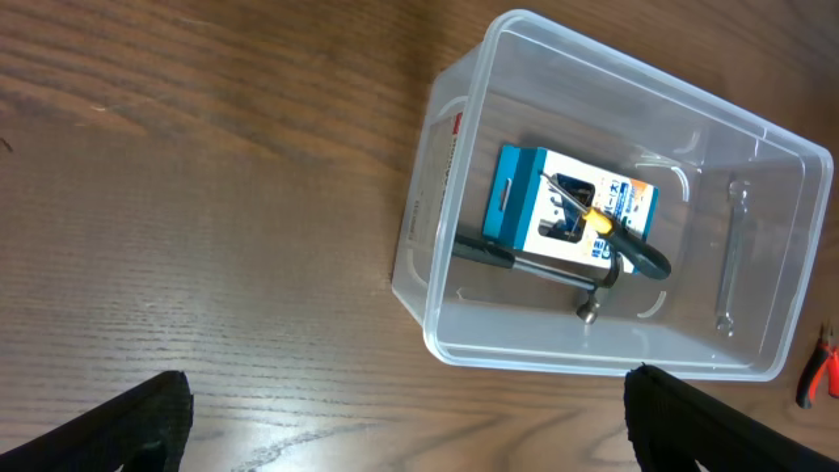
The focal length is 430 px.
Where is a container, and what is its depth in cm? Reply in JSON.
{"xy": [543, 91], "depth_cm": 31.8}
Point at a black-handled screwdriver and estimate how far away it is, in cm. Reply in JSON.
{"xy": [648, 260], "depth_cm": 34.0}
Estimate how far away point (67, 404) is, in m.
0.24
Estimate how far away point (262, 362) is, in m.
0.28
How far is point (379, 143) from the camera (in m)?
0.29
